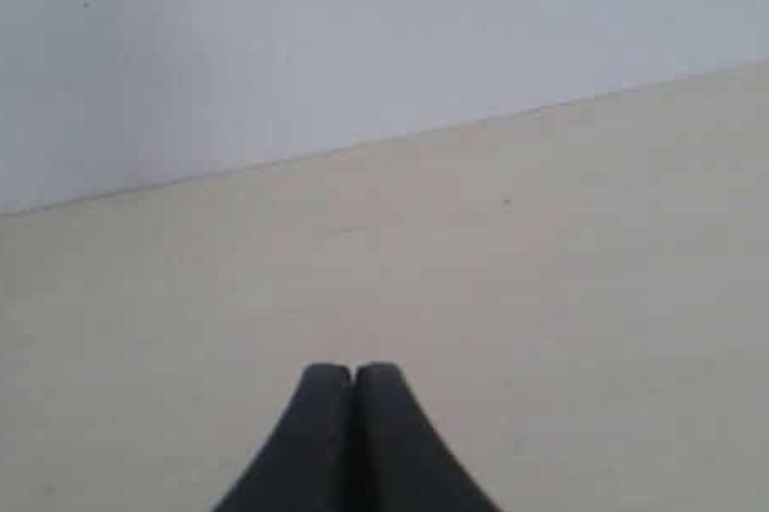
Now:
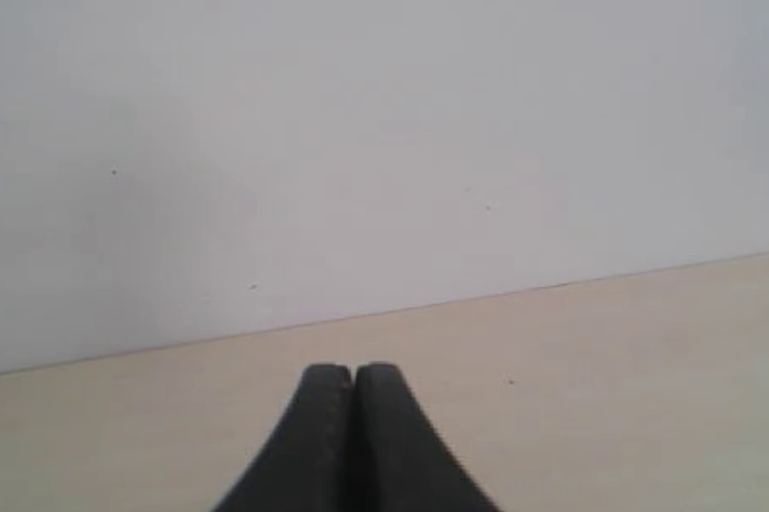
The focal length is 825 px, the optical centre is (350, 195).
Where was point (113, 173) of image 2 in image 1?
[86, 8]
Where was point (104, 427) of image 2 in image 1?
[103, 265]
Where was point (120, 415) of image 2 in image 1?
[117, 254]
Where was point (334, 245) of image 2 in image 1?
[324, 76]
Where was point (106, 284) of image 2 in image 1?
[93, 126]
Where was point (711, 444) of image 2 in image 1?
[708, 251]
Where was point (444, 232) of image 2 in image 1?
[437, 57]
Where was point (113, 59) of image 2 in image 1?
out of view
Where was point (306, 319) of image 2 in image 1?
[300, 154]
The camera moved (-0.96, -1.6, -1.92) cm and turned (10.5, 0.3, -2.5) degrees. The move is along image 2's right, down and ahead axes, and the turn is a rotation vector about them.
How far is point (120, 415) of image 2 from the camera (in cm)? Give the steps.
Match in image 1: (117, 254)
Lens distortion: small
Corrected for the turn = (117, 254) rotated by (-10.5, -0.3, 2.5) degrees = (100, 399)
Parallax in x = 100 − 120 = -20 px
Pixels from centre = 100 − 350 = -250 px
Depth = (focal length × move right − pixels from centre × move ahead) ÷ parallax = (825 × (-0.96) − (-250) × (-1.92)) ÷ (-20) = (-792 − 480) ÷ (-20) = -1272 ÷ (-20) = 63.6 cm
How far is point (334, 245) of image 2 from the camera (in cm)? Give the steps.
Match in image 1: (324, 76)
Lens distortion: small
Corrected for the turn = (324, 76) rotated by (-10.5, -0.3, 2.5) degrees = (322, 227)
Parallax in y = 227 − 245 = -18 px
Pixels from centre = 227 − 195 = 32 px
Depth = (focal length × move down − pixels from centre × move ahead) ÷ parallax = (825 × (-1.6) − 32 × (-1.92)) ÷ (-18) = (-1320 − (-61.44)) ÷ (-18) = -1258.56 ÷ (-18) = 69.9 cm
